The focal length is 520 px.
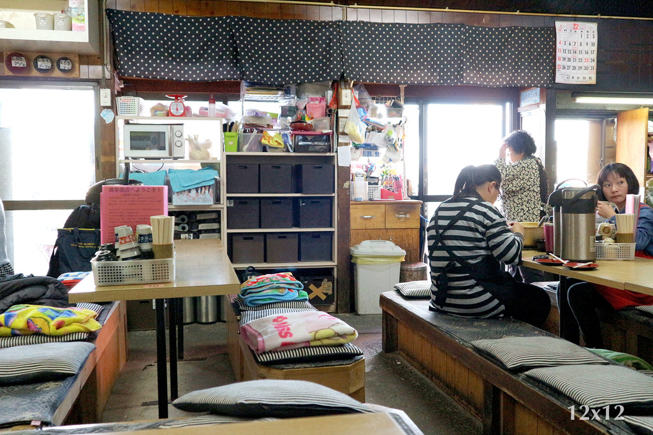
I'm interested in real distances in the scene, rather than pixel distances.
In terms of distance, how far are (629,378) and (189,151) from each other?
366 cm

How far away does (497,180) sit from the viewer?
277cm

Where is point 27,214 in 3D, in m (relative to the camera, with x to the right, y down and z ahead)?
(-2.62, -0.02, 4.57)

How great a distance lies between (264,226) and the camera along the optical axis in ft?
15.3

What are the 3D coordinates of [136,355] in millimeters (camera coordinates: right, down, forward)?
(-1328, 961, 3648)

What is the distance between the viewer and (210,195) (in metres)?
4.36

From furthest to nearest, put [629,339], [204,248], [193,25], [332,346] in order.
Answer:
1. [193,25]
2. [204,248]
3. [629,339]
4. [332,346]

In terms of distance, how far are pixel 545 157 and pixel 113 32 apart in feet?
13.6

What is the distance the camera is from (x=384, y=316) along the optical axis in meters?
3.63

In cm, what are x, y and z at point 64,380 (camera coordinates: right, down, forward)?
(-90, 56, 180)

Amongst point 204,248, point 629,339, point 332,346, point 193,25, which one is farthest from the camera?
point 193,25

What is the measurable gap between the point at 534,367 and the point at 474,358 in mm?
353

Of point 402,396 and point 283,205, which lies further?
point 283,205

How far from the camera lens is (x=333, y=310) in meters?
4.84

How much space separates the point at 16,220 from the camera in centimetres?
455

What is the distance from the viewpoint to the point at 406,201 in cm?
485

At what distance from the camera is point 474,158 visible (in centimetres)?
568

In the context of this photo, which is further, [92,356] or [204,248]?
[204,248]

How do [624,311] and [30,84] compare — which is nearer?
[624,311]

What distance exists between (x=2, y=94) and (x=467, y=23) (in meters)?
4.28

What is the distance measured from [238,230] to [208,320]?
803 mm

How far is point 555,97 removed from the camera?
515cm

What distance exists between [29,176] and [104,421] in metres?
2.87
